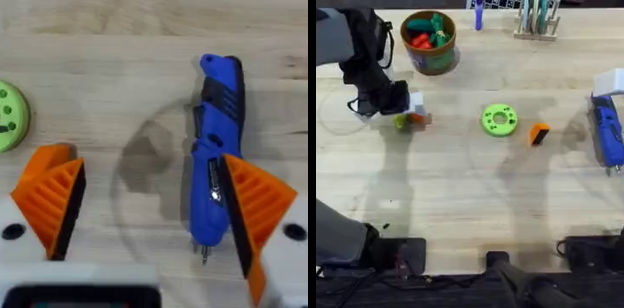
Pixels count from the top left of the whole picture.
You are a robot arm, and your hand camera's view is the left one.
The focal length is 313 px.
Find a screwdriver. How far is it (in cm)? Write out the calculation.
Location: (216, 145)
Edges: (208, 254), (223, 56)
Size in pixels = √((223 − 208)² + (254 − 56)²) = 199 px
True size ≈ 22.1 cm
Depth = focal length × true size / size in pixels = 313 × 22.1 / 199 = 34.8 cm
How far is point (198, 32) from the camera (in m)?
0.36
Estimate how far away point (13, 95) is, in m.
0.36
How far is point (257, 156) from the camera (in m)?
0.36
